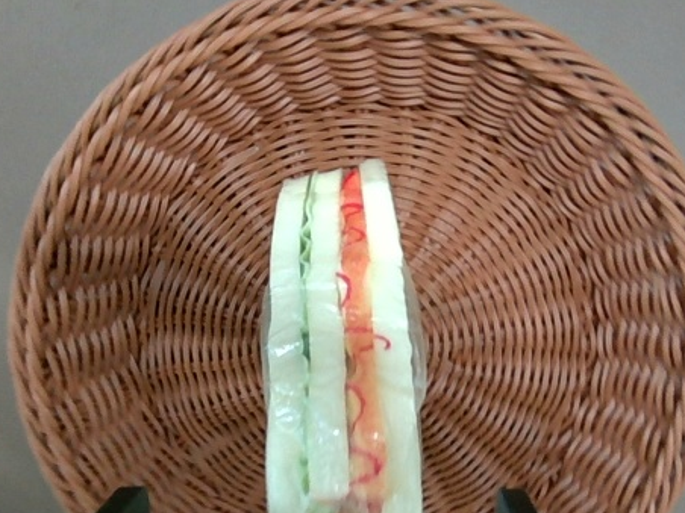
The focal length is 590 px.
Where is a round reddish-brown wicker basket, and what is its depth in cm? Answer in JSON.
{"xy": [559, 242], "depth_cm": 27.5}
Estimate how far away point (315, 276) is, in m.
0.20
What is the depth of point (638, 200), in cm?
23.5
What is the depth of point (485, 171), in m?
0.27
